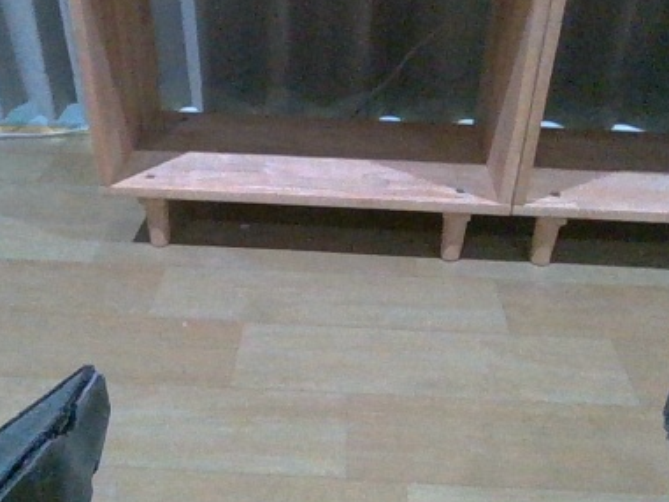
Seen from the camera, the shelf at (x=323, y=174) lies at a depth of 107.6cm.
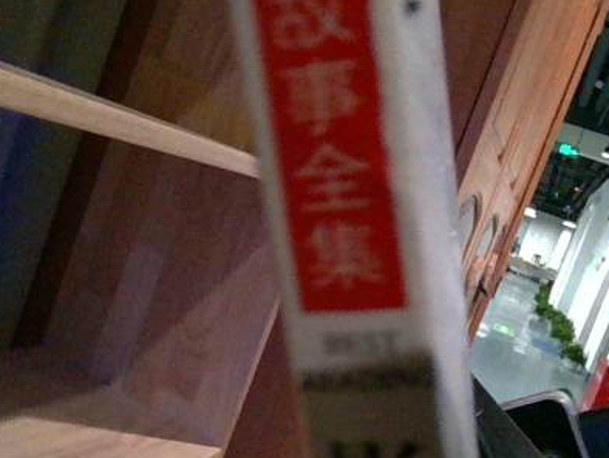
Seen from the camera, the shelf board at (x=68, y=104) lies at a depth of 33.7cm.
